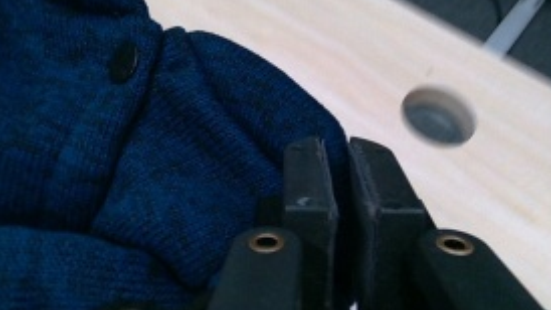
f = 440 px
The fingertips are 124 mm off the tabletop.
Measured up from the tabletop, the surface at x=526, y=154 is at 0 mm.
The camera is 221 mm above the tabletop.
